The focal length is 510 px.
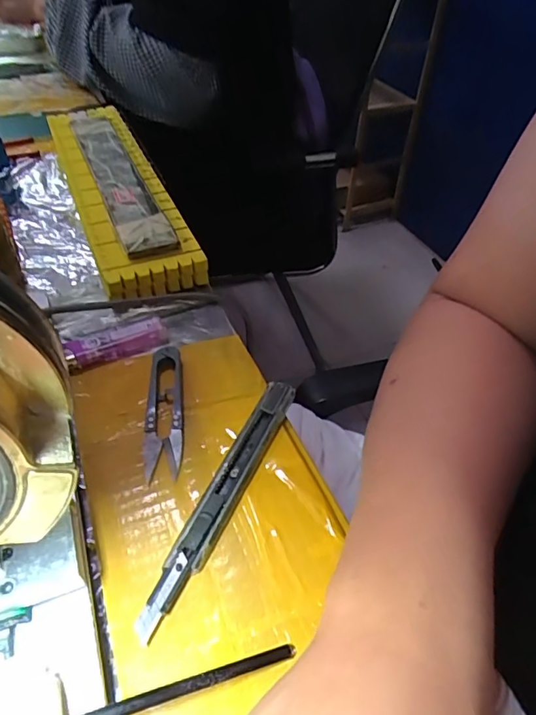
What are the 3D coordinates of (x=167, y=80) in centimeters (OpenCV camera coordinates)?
(-12.6, -34.9, 64.0)

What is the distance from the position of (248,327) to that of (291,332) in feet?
0.558

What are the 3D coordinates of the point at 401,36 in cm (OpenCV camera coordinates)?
(32.0, -77.3, 122.3)

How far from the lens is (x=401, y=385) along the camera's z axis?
282 mm

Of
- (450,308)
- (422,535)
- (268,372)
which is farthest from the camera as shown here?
(268,372)

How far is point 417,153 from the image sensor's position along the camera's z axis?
67.00 inches

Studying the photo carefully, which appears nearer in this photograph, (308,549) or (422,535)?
(422,535)

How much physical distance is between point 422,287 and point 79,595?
4.788 ft

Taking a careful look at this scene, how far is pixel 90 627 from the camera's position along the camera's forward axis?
222mm

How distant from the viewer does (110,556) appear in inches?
10.28

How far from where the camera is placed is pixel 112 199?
1.507 feet

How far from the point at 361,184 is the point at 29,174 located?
48.72 inches

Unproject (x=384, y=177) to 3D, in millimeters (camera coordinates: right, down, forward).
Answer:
(379, -585, 1651)

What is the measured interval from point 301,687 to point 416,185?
6.038 ft

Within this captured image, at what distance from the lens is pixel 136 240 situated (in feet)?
1.361

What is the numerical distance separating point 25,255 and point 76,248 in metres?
0.043

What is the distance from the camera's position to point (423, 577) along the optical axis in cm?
17.7

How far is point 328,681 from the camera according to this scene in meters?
0.157

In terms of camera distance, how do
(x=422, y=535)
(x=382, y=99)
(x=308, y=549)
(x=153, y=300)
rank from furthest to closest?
(x=382, y=99), (x=153, y=300), (x=308, y=549), (x=422, y=535)

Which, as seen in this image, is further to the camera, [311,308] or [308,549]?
[311,308]

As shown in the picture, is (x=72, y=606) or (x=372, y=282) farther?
(x=372, y=282)

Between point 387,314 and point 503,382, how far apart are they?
1.250 meters

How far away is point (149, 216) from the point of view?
1.448 ft
